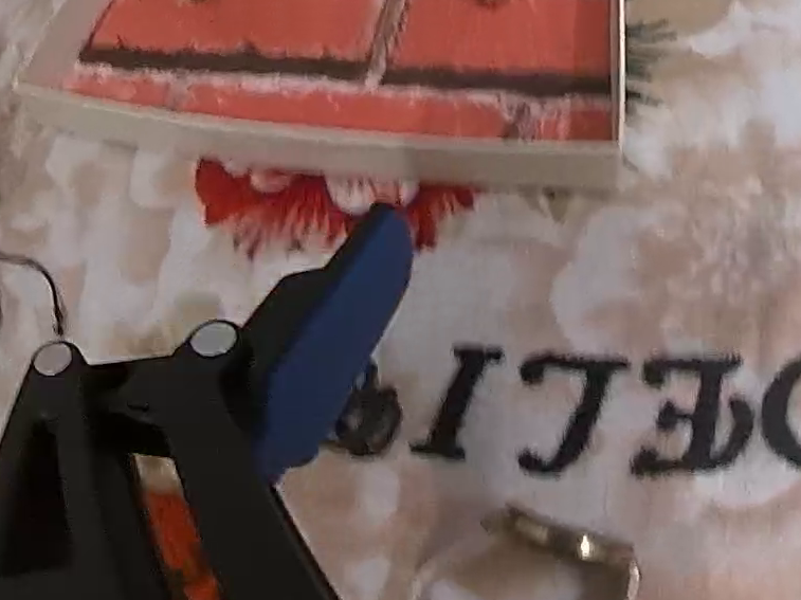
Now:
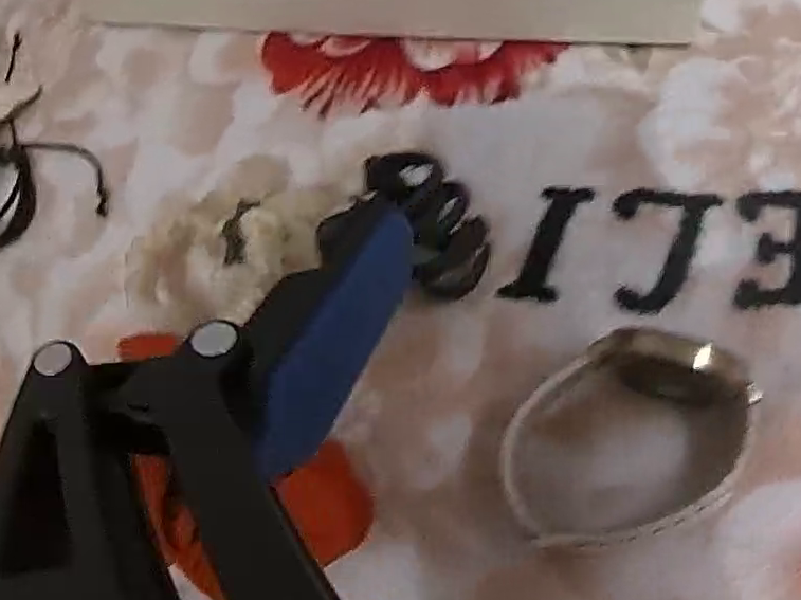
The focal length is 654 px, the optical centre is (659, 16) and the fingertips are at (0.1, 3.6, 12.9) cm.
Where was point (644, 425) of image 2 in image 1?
[540, 579]
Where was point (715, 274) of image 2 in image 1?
[616, 440]
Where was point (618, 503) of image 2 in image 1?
out of view
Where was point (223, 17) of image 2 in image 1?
[157, 140]
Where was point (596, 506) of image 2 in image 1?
out of view
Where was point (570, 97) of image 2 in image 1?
[486, 247]
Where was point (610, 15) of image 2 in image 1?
[525, 167]
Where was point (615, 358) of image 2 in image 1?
[509, 527]
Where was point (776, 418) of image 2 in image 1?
[664, 579]
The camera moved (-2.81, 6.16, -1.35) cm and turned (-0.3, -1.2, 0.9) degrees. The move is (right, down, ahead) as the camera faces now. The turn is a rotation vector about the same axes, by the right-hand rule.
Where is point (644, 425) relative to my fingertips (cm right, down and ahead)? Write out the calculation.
Same point in image 1: (540, 579)
Lens distortion: too large to triangulate
Depth by eye: about 16.7 cm
Right of the camera: about -0.4 cm
Down from the camera: about 12.2 cm
Offset = (right, down, depth) - fingertips = (-0.4, 12.2, 16.7) - (0.1, 3.6, 12.9) = (-0.5, 8.6, 3.8) cm
Between the fingers? no
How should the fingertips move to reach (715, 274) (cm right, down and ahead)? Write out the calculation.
Same point in image 1: (616, 440)
Lens distortion: too large to triangulate
Depth by eye: about 21.0 cm
Right of the camera: about 1.9 cm
Down from the camera: about 8.8 cm
Offset = (right, down, depth) - fingertips = (1.9, 8.8, 21.0) - (0.1, 3.6, 12.9) = (1.8, 5.2, 8.1) cm
Between the fingers? no
